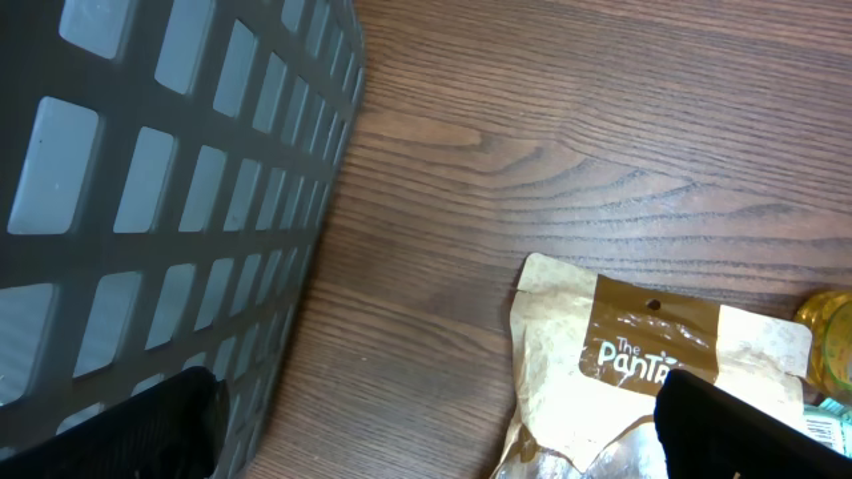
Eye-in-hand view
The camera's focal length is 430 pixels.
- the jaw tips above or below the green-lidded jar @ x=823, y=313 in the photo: below
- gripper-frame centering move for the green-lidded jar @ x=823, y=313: 21.4cm to the right / 6.4cm down
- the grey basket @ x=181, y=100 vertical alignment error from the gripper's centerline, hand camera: 5.6cm up
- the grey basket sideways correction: 6.4cm to the left
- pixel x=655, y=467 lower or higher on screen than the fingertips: lower
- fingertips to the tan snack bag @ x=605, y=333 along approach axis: 12.3cm
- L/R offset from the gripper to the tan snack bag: 9.9cm to the right
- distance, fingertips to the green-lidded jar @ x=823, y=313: 25.4cm
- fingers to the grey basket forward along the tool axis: 4.7cm
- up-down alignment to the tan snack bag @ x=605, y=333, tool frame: 8.0cm down
